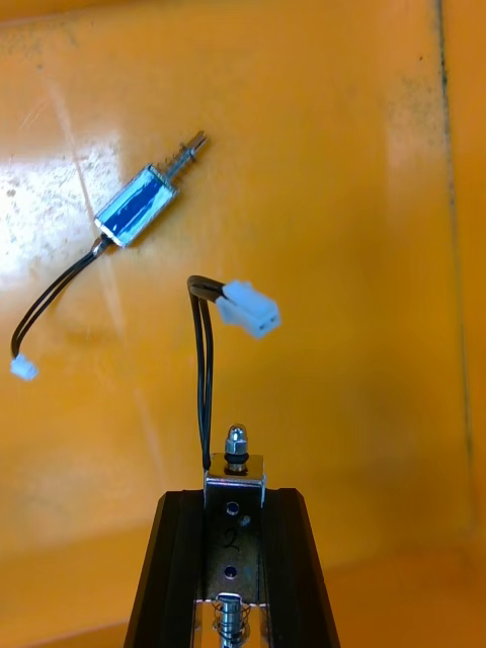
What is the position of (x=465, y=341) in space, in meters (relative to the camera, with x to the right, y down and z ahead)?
(0.110, 0.013, 0.187)

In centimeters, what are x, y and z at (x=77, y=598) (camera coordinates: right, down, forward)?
(-7.7, 14.1, 19.4)

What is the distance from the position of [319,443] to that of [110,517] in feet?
0.344

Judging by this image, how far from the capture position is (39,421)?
0.569ft

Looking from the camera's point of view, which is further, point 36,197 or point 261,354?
point 261,354

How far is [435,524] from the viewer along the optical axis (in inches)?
8.11

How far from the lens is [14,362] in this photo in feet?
0.548

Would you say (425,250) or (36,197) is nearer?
(36,197)

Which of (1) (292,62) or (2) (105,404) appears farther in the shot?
(2) (105,404)

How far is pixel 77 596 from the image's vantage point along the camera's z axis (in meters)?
0.194

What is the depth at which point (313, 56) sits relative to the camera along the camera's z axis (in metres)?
0.154

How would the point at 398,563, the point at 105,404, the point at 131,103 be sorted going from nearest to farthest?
1. the point at 131,103
2. the point at 105,404
3. the point at 398,563

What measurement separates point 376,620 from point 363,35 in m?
0.251

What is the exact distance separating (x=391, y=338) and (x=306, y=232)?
0.208 feet

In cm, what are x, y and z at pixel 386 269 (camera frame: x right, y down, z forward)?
(6.8, -2.0, 17.5)

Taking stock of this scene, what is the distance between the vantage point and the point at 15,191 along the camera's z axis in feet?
0.504

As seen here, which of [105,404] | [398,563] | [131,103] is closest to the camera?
[131,103]

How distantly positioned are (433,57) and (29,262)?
0.600 feet

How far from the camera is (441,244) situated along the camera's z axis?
17.5 cm

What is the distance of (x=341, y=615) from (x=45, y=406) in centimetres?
16.8

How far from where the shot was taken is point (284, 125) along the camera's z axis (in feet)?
0.521

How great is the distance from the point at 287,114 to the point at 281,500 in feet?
0.458

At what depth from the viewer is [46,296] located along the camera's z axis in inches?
6.41
